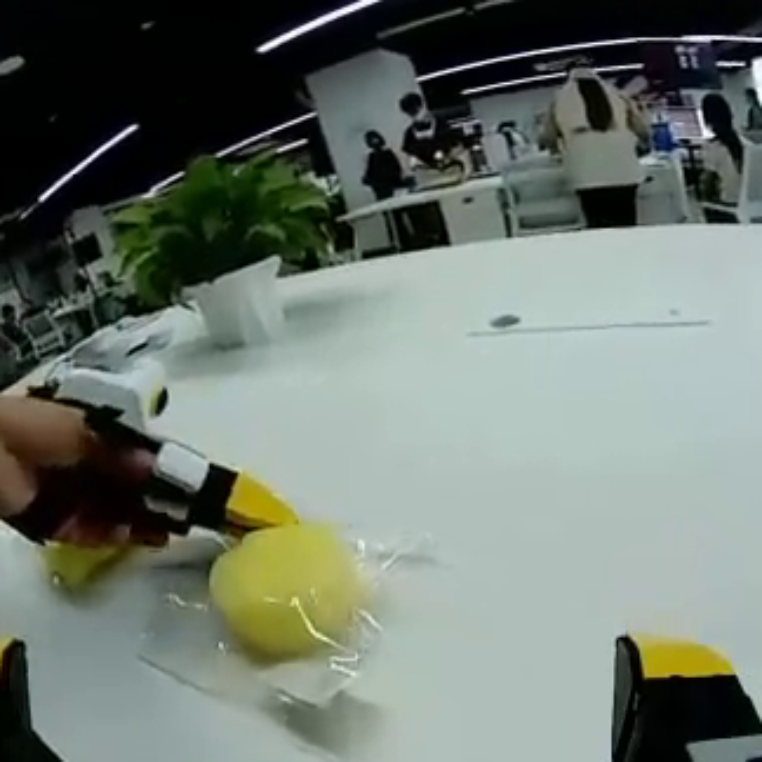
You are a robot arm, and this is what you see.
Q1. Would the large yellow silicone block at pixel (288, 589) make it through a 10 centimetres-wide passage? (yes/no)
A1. yes

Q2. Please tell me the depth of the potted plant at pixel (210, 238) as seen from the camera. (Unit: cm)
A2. 72.6 centimetres

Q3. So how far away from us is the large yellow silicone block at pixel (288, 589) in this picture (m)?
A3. 0.238 metres

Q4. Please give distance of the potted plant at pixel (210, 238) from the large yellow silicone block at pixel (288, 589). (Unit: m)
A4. 0.637 metres

